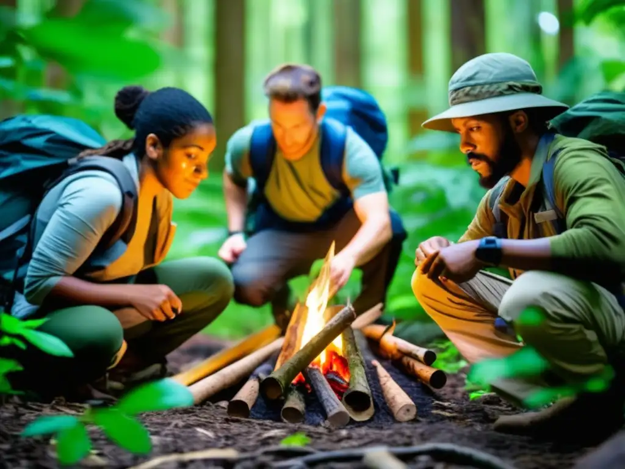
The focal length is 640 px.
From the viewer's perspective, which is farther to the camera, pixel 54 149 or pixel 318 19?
pixel 318 19

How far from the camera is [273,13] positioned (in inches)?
864

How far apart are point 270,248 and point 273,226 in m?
0.27

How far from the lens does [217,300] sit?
4266mm

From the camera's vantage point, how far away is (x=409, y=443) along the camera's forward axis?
254cm

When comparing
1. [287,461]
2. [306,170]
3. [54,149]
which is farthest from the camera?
[306,170]

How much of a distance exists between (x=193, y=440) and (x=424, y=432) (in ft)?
3.22

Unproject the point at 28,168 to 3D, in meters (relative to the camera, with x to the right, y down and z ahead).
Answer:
(-1.58, -0.37, 3.59)

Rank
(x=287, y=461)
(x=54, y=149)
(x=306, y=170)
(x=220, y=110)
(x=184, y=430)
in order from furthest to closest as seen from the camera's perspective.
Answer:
1. (x=220, y=110)
2. (x=306, y=170)
3. (x=54, y=149)
4. (x=184, y=430)
5. (x=287, y=461)

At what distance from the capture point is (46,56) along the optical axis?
4.83 ft

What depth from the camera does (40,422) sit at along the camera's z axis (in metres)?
2.18

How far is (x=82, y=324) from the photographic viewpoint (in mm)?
3385

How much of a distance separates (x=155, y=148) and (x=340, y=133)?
1504mm

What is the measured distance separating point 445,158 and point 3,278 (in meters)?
4.76

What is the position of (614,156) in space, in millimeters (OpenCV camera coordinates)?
(1519, -391, 3234)

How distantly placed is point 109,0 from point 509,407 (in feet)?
9.41

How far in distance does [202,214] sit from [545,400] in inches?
204

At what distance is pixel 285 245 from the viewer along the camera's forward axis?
5039mm

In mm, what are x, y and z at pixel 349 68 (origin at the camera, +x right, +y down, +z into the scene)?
(662, -2982, 11547)

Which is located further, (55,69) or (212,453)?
(55,69)

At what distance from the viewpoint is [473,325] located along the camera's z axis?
331cm

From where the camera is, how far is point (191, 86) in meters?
18.2

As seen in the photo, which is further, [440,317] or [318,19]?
[318,19]
